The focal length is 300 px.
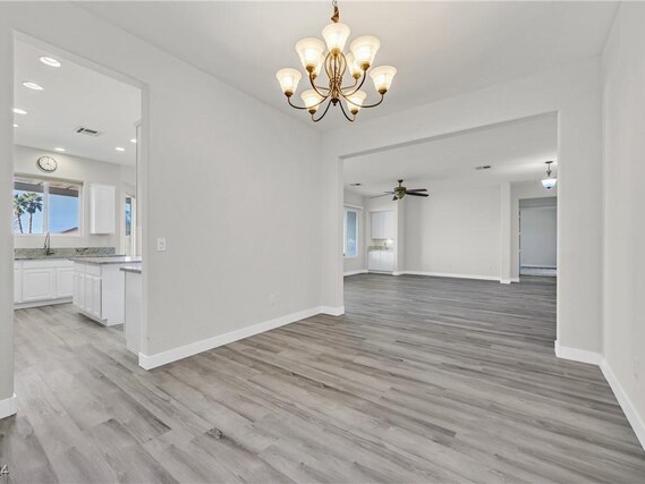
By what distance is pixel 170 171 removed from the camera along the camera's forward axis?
2827mm

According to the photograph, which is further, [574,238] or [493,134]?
[493,134]

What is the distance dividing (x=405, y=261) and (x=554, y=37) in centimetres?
892

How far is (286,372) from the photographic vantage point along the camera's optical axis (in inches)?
106

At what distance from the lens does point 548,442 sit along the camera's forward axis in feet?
5.97

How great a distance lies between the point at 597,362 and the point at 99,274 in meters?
5.77

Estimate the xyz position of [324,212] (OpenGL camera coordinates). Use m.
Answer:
(0.02, 0.47, -4.85)

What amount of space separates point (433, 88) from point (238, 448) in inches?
152

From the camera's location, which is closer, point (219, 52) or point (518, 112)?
point (219, 52)

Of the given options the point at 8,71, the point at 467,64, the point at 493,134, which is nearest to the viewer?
the point at 8,71

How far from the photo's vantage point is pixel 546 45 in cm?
283

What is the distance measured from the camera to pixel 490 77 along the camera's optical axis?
333 centimetres

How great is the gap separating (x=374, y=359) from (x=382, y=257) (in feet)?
27.6

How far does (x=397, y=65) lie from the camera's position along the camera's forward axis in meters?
3.08

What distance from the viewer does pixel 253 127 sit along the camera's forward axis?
3719 millimetres

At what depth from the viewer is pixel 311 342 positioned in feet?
11.4

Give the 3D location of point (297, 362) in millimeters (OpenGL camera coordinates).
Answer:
(-248, -1153, -2913)

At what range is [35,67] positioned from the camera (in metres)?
2.89

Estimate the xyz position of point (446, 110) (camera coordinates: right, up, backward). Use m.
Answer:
(1.48, 1.59, -3.78)

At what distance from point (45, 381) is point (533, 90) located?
530cm

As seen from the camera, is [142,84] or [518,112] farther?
[518,112]

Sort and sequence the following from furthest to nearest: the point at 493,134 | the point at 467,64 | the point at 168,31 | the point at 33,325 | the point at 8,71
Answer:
1. the point at 493,134
2. the point at 33,325
3. the point at 467,64
4. the point at 168,31
5. the point at 8,71

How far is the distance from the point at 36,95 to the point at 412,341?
5.30 m
